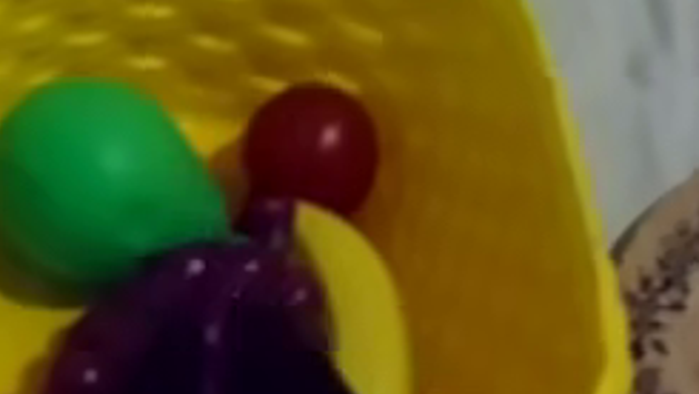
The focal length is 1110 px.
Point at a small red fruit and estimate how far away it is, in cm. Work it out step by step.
Pixel: (312, 147)
Edge pixels: (241, 147), (377, 151)
Span in the image = √((377 − 241)² + (151 − 147)²) = 136 px
True span ≈ 4.8 cm
Distance from the camera = focal length × true span / span in the image = 1110 × 4.8 / 136 = 39.2 cm
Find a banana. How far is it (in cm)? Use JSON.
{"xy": [366, 315], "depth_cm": 32.6}
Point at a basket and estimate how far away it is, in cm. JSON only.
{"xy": [489, 41], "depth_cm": 34.3}
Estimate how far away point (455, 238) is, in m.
0.341
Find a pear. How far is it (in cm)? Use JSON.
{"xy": [92, 181], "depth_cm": 33.0}
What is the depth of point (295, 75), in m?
0.407
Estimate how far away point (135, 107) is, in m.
0.346
